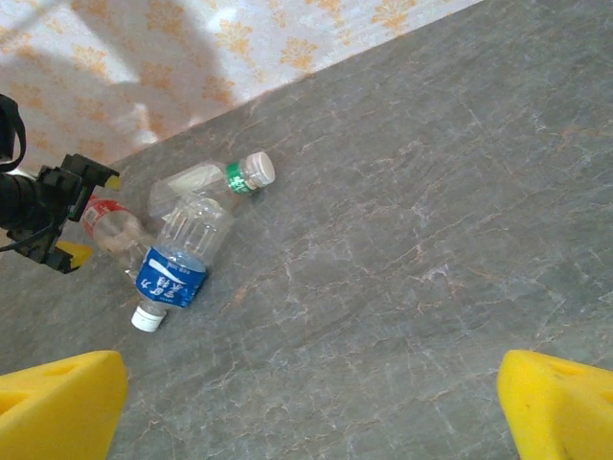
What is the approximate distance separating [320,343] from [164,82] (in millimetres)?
477

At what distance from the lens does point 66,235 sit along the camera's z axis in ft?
2.092

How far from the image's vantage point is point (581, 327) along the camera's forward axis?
0.265m

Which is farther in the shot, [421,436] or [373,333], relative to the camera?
[373,333]

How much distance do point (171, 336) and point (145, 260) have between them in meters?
0.092

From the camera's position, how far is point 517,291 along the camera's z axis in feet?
0.966

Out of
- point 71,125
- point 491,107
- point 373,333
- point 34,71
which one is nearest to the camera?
point 373,333

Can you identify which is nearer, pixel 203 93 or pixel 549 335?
pixel 549 335

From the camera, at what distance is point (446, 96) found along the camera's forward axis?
0.434 metres

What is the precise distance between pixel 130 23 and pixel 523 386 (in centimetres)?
60.8

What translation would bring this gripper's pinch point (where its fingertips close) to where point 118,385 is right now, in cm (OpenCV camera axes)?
(-4.7, 0.3, -0.4)

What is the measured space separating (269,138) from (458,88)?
253 mm

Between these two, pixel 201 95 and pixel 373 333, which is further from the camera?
pixel 201 95

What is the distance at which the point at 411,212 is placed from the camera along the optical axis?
1.225 ft

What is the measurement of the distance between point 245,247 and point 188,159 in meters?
0.234

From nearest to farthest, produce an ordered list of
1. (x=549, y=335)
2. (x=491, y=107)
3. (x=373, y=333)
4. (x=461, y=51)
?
1. (x=549, y=335)
2. (x=373, y=333)
3. (x=491, y=107)
4. (x=461, y=51)

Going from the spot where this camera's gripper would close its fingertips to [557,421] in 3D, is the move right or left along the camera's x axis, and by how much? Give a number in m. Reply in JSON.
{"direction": "right", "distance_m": 0.049}

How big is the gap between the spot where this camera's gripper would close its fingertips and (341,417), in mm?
241

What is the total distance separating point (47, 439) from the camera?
0.218 ft

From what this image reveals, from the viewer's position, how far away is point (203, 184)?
449 mm

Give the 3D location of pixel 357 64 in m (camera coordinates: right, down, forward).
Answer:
(0.068, -0.234, 0.537)

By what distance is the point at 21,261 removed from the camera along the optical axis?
658mm

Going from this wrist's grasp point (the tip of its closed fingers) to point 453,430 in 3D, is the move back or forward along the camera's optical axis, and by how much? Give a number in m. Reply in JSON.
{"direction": "forward", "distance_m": 0.172}

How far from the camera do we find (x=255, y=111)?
587mm

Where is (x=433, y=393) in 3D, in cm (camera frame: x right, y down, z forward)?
(9.4, 12.7, 28.3)

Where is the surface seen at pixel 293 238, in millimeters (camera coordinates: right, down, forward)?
(-19, 13, 419)

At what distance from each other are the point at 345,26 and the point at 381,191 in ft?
0.892
